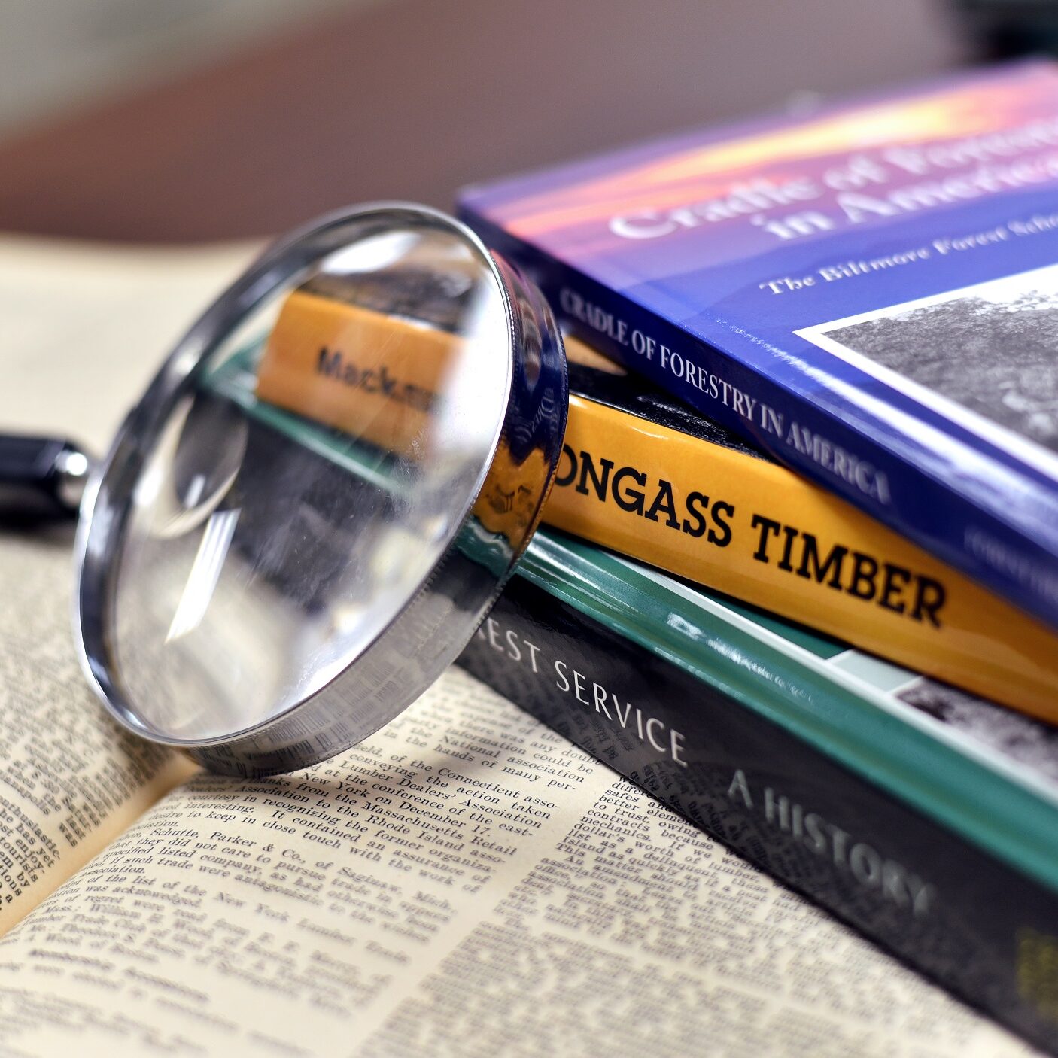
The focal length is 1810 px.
Q1. Please, the length of the magnifying glass lens?
A1. About 3.5 in

